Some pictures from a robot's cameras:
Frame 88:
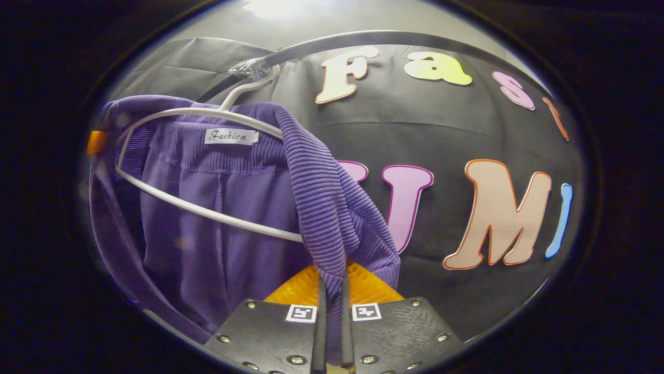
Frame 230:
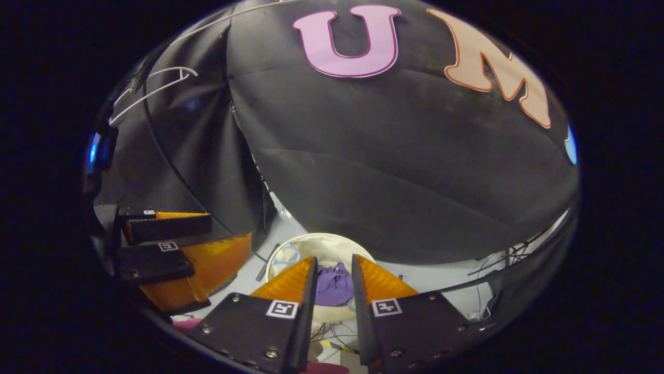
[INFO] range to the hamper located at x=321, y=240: 60.6cm
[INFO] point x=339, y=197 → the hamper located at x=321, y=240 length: 20.0cm
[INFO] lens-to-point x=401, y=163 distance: 43.0cm
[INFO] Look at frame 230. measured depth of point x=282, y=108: 45.6cm
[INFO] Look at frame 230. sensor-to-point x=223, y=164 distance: 60.0cm
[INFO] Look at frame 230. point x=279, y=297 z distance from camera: 7.8cm
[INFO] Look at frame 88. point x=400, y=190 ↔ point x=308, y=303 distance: 36.0cm
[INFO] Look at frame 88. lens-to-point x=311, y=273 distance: 10.9cm
